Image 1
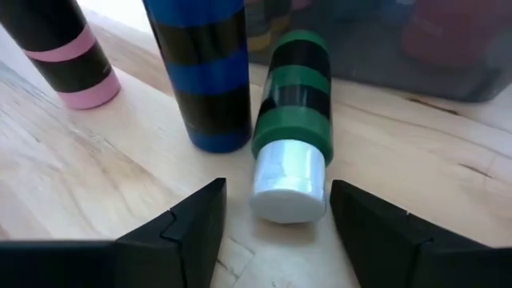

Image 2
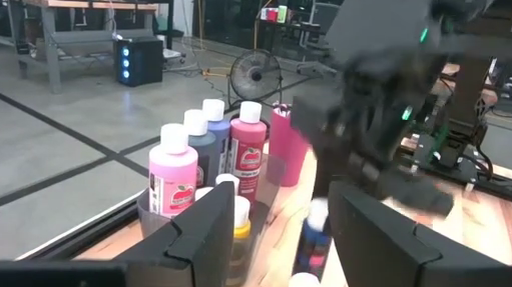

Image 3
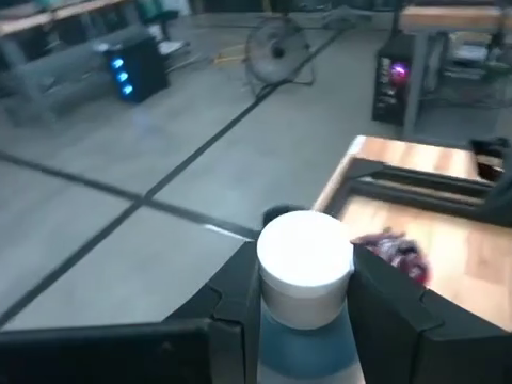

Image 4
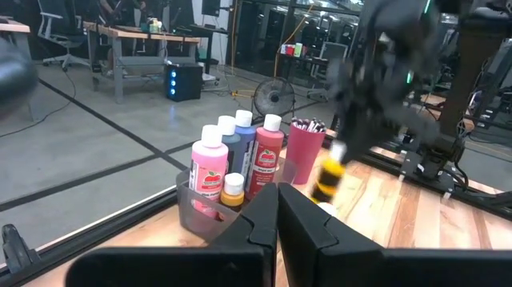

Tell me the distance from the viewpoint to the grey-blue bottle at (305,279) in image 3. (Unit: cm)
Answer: The grey-blue bottle at (305,279) in image 3 appears at a camera distance of 8.9 cm.
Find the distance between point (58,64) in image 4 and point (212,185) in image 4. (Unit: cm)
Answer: Point (212,185) in image 4 lies at a distance from point (58,64) in image 4 of about 511.0 cm.
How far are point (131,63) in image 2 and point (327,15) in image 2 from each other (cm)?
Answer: The real-world distance between point (131,63) in image 2 and point (327,15) in image 2 is approximately 238.0 cm.
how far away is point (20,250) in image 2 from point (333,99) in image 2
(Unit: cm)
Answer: Between point (333,99) in image 2 and point (20,250) in image 2, the distance is 164.5 cm.
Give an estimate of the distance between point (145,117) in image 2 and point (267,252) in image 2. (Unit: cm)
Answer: Point (145,117) in image 2 and point (267,252) in image 2 are 265.7 cm apart.
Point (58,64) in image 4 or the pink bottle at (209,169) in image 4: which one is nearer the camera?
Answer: Between point (58,64) in image 4 and the pink bottle at (209,169) in image 4, the one that comes first in depth is the pink bottle at (209,169) in image 4.
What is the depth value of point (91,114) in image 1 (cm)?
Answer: The distance between the lens and point (91,114) in image 1 is 15.3 cm.
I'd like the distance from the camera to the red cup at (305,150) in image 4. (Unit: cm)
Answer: The camera depth at the red cup at (305,150) in image 4 is 53.7 cm.
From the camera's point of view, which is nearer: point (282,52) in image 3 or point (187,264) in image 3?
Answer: Checking point (282,52) in image 3 against point (187,264) in image 3, the one with less depth is point (187,264) in image 3.
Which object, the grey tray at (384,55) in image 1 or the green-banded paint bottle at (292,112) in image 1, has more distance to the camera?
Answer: Looking at the grey tray at (384,55) in image 1 and the green-banded paint bottle at (292,112) in image 1, the one further back is the grey tray.
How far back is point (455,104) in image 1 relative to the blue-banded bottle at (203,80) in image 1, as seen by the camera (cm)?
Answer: How much farther point (455,104) in image 1 is than the blue-banded bottle at (203,80) in image 1 from the camera: 5.4 cm.
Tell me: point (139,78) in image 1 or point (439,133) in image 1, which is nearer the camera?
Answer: For point (139,78) in image 1 versus point (439,133) in image 1, closer to the camera is point (439,133) in image 1.
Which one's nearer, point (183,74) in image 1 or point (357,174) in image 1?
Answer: In the depth comparison of point (183,74) in image 1 and point (357,174) in image 1, the closer one is point (183,74) in image 1.
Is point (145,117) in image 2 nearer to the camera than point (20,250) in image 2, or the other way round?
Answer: Comparing point (20,250) in image 2 and point (145,117) in image 2, the smaller distance from the camera belongs to point (20,250) in image 2.
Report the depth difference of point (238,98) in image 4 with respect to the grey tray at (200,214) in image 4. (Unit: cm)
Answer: Depth-wise, point (238,98) in image 4 exceeds the grey tray at (200,214) in image 4 by 381.9 cm.
